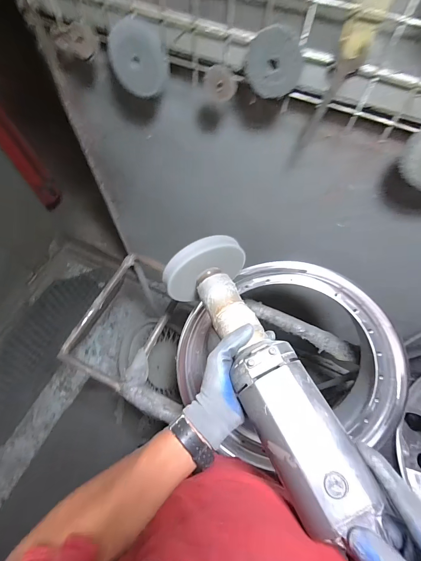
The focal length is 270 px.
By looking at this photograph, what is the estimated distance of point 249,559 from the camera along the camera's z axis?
22.4 centimetres

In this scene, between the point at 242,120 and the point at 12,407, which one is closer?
the point at 242,120

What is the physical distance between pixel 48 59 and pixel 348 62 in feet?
1.888

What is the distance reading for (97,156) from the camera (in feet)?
2.621

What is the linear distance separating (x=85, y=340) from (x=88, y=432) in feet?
1.311

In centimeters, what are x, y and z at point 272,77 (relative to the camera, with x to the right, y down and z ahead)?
(9.4, -31.1, 41.9)

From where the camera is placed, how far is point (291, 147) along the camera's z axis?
1.856 ft

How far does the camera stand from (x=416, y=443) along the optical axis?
88.2cm

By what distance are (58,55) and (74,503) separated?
2.489 feet

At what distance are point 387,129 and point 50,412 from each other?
1.492m

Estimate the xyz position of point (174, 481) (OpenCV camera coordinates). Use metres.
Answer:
(-0.043, 0.241, 0.328)

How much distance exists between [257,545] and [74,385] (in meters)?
1.221

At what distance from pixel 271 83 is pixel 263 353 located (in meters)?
0.407

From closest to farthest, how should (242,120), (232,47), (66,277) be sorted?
(232,47)
(242,120)
(66,277)

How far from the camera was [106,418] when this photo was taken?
118.5 cm

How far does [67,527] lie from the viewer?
286mm

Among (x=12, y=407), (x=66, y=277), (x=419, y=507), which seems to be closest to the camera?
(x=419, y=507)

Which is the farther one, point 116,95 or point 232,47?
point 116,95

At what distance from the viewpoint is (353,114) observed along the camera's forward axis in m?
0.425

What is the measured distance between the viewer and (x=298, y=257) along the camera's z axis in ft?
2.713

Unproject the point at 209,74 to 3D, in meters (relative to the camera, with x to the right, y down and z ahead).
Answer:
(-0.001, -0.342, 0.455)

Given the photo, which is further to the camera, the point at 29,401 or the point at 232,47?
the point at 29,401

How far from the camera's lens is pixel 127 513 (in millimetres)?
299
